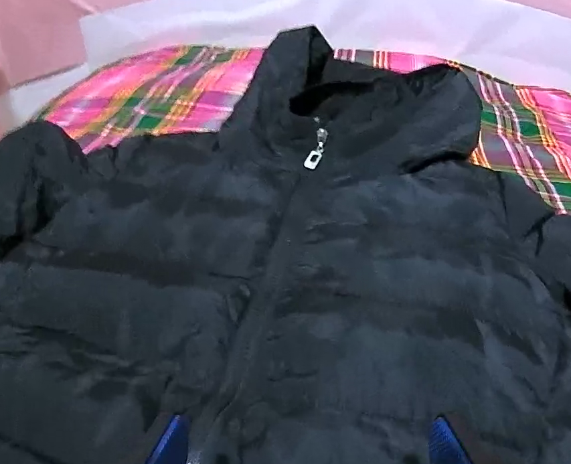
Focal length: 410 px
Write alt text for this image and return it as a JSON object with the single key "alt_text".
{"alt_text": "A black padded jacket spread out on a colourful plaid cloth, seen from a gripper's camera."}
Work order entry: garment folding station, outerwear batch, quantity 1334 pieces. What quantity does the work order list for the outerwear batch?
The work order lists 1334 pieces.
Tell me how far into the scene the surface at 529,406 sits, measured from the camera.
From the lens, the surface at 529,406 is about 17.1 cm away.
What's the depth of the surface at 339,238 in this frame?
The picture puts the surface at 339,238 at a depth of 28.2 cm.
Depth estimate for the black jacket near 308,279, please.
The estimated depth of the black jacket near 308,279 from the camera is 25.1 cm.
Find the distance between the surface at 372,21 and the camera.
The camera sees the surface at 372,21 at a depth of 73.4 cm.
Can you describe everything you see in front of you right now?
A dark, quilted puffer-style jacket with a high collar is laid out flat, with its front zipper closed up to a silver-coloured pull near the neck. Beneath it is a bright plaid cloth in pink, green, yellow and white, with a pale surface behind. Two blue-tipped parts, probably your gripper's fingers, poke in at the bottom edge.
